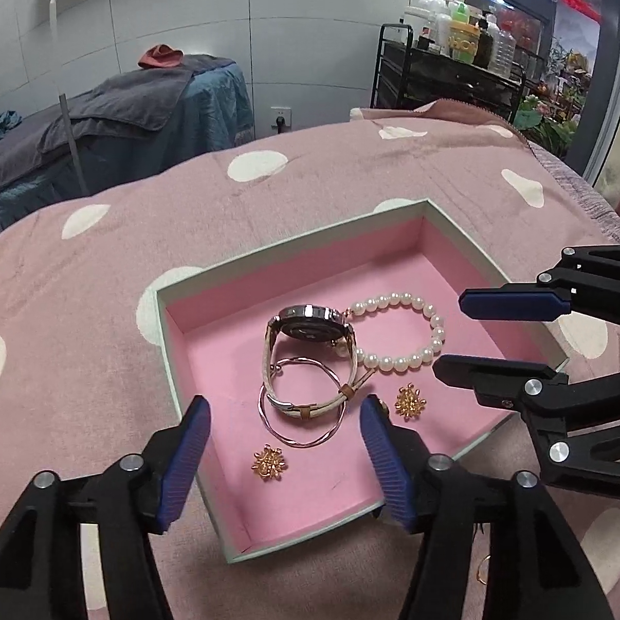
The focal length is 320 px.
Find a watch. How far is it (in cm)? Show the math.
Position in the image: (316, 324)
Opposite edges: (281, 310), (334, 408)
Span in the image = sqrt((334 - 281)**2 + (408 - 310)**2) = 111 px
Real span ~ 6.1 cm
Distance = focal length * real span / span in the image = 320 * 6.1 / 111 = 17.6 cm
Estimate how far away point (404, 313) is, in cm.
20.9
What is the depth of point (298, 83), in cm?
101.7
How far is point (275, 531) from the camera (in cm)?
13.9
